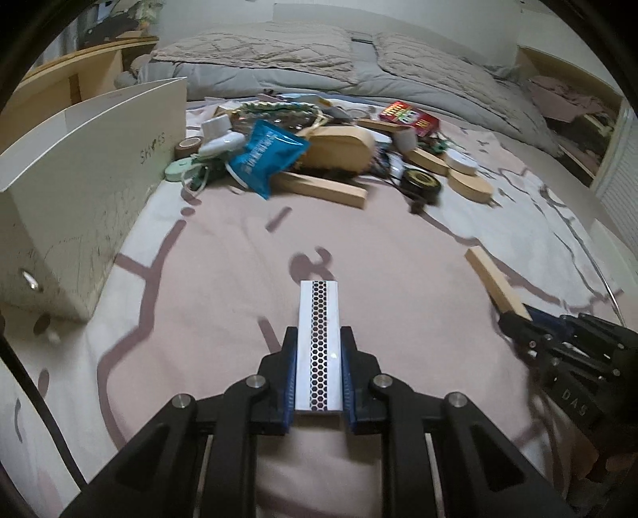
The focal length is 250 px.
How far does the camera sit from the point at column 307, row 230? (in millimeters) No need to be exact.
approximately 181 mm
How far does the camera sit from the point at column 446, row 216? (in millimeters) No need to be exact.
approximately 214 mm
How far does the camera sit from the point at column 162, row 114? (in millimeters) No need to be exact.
approximately 189 mm
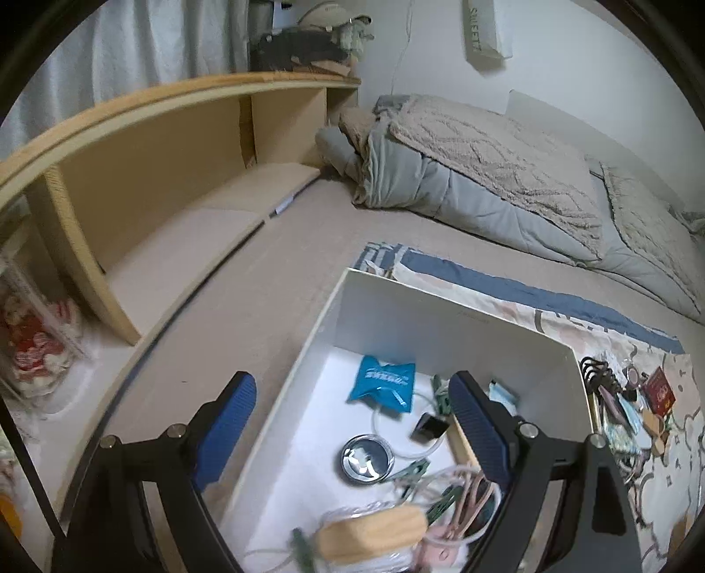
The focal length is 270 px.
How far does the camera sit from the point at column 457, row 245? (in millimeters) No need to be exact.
approximately 547 mm
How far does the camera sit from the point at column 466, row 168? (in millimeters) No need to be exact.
approximately 544 mm
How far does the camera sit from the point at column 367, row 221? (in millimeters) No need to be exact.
approximately 572 mm
